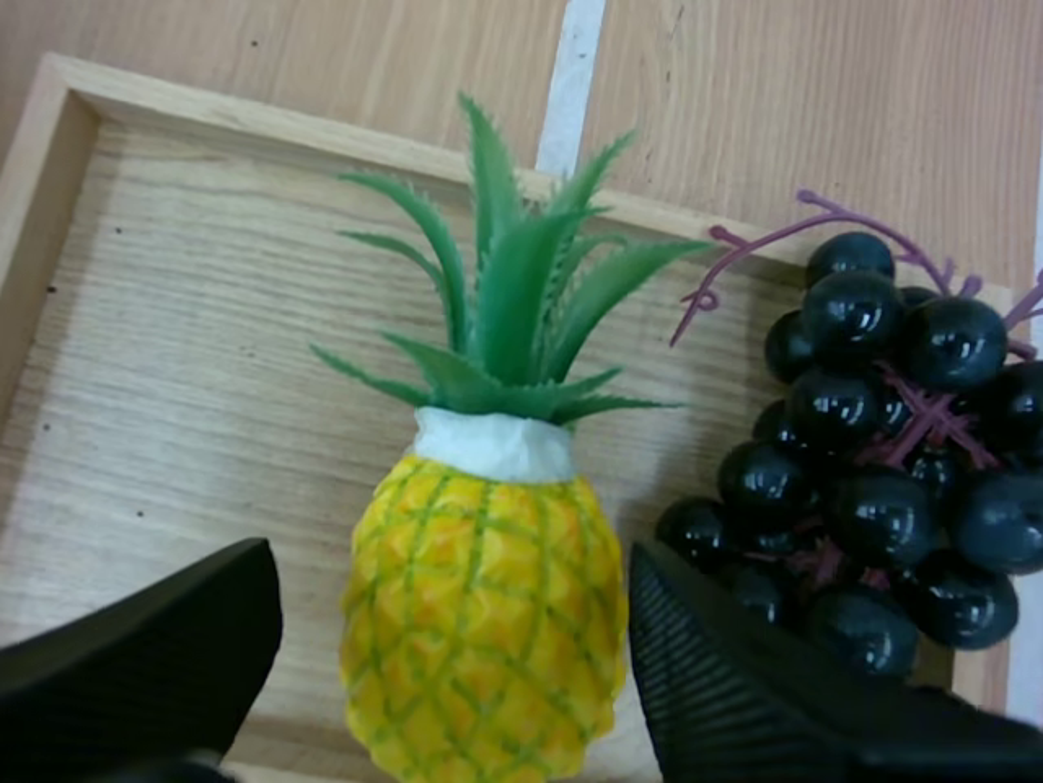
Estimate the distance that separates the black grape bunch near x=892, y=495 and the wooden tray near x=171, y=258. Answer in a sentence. The actual distance between the black grape bunch near x=892, y=495 and the wooden tray near x=171, y=258 is close to 18 cm.
